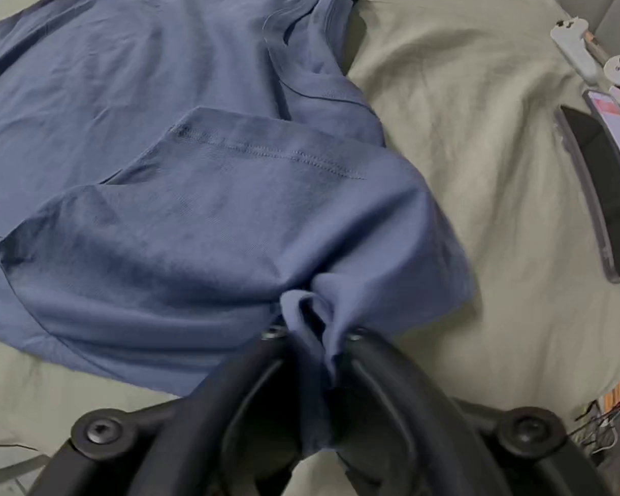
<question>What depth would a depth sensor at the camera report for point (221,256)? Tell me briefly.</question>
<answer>About 118 millimetres.</answer>
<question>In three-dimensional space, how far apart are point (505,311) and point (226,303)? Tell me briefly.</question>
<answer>~137 millimetres</answer>
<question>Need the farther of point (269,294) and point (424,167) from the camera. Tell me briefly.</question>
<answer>Point (424,167) is farther.</answer>
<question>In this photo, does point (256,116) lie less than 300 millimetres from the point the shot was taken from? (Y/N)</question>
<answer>Y</answer>
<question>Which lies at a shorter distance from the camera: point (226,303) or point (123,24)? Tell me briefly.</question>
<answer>Point (226,303).</answer>
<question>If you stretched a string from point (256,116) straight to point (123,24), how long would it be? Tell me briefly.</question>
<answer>230 millimetres or so.</answer>
